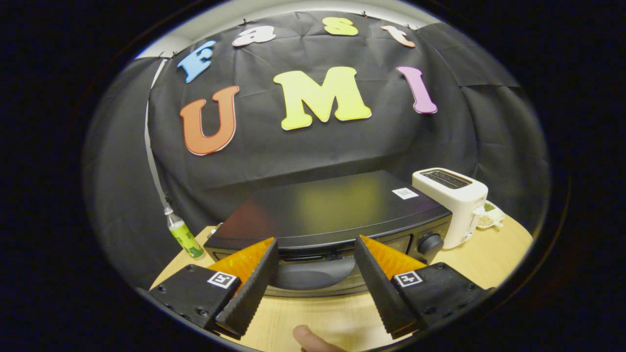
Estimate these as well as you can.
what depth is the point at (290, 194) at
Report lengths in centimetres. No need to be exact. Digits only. 29
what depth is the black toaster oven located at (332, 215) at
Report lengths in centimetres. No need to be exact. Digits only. 20
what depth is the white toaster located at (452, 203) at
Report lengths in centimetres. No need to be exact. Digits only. 22
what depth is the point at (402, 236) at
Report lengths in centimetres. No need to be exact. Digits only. 15
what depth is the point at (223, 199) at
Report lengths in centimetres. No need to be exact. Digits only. 56
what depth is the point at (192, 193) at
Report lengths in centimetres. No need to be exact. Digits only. 54
